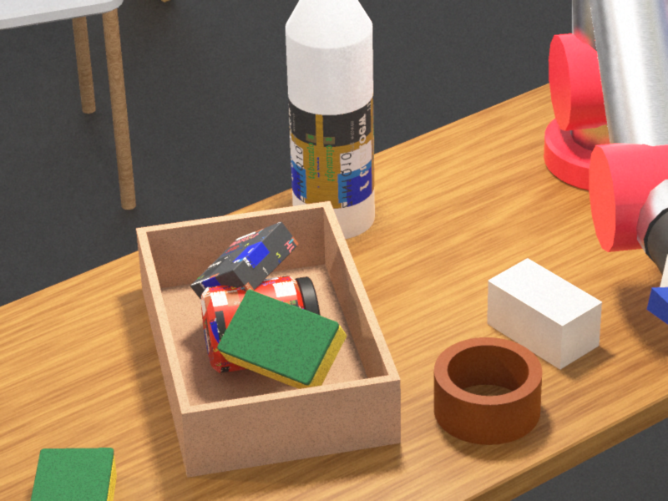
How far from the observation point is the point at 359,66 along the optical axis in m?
2.014

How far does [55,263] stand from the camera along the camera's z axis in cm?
372.0

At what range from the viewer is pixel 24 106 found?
4189 millimetres

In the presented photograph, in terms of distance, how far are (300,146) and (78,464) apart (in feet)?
1.501

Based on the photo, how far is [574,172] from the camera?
2180mm

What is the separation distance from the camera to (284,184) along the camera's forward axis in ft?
12.870

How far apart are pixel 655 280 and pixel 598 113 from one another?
0.670 feet

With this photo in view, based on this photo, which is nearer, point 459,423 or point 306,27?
point 459,423

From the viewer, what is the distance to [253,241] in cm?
194.2

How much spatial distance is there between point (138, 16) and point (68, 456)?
2.807m

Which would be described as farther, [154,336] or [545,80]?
[545,80]

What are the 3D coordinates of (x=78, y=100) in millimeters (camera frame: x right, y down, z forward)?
(-536, -315, 4203)

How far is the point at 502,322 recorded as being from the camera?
6.482ft

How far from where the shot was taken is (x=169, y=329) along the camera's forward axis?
6.157 ft

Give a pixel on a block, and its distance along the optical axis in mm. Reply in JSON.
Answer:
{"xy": [544, 313], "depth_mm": 1920}

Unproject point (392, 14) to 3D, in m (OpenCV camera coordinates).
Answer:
(0.132, -0.529, 4.480)

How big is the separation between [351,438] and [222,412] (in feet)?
0.426

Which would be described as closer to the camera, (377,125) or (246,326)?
(246,326)
